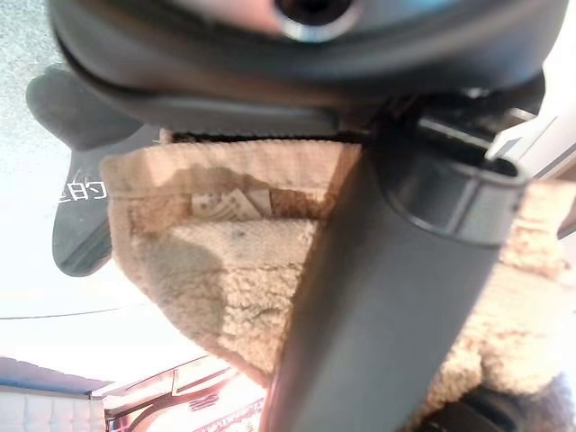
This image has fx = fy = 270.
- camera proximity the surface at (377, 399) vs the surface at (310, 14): The surface at (310, 14)
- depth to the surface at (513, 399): 84 mm
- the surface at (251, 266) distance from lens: 76 mm
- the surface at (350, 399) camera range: 72 mm
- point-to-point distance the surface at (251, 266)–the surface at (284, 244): 11 mm
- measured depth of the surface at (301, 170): 72 mm
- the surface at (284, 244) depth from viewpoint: 75 mm
